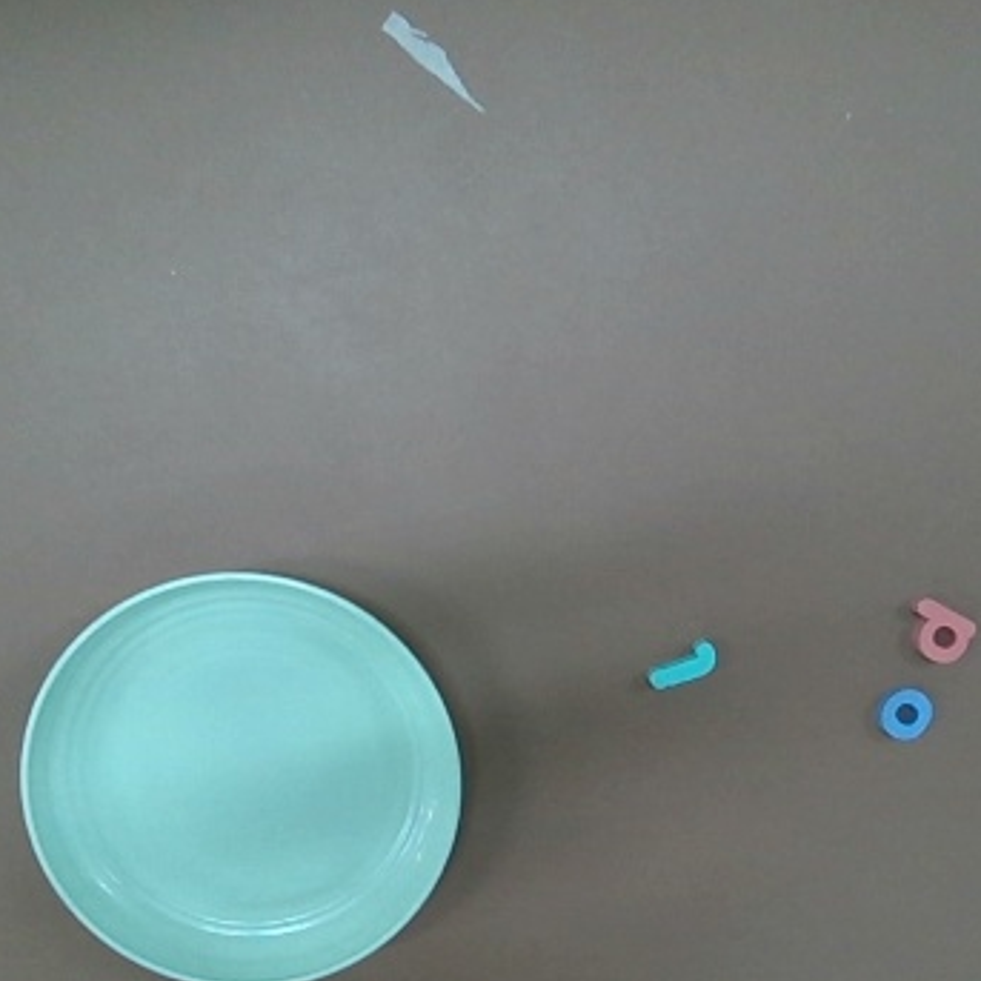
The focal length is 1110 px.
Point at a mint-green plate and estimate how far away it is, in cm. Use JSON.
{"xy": [244, 765], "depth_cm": 52.0}
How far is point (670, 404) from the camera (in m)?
0.502
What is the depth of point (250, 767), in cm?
52.0
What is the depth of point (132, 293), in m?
0.479
